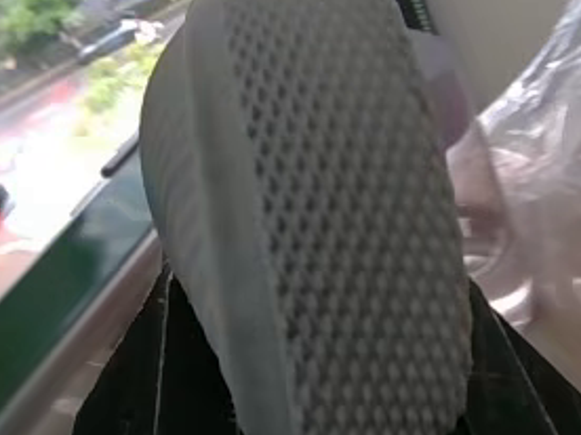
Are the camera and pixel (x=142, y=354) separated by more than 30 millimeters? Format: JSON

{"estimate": true}

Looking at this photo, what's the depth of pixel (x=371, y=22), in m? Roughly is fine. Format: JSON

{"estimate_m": 0.07}

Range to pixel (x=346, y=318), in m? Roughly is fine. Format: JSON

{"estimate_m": 0.06}

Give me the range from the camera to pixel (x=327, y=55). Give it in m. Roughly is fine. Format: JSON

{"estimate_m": 0.07}

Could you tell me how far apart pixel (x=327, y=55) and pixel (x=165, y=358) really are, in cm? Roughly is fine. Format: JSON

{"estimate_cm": 3}

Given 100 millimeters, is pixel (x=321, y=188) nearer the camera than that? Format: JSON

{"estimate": true}

